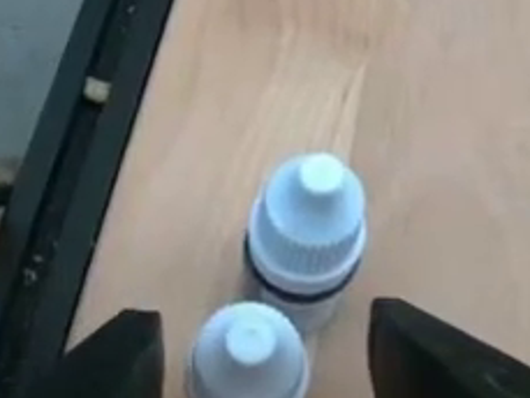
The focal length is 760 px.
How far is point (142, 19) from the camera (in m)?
0.166
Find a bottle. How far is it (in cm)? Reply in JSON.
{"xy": [308, 218], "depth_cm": 10.0}
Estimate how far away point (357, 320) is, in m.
0.136
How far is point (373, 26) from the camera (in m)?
0.161
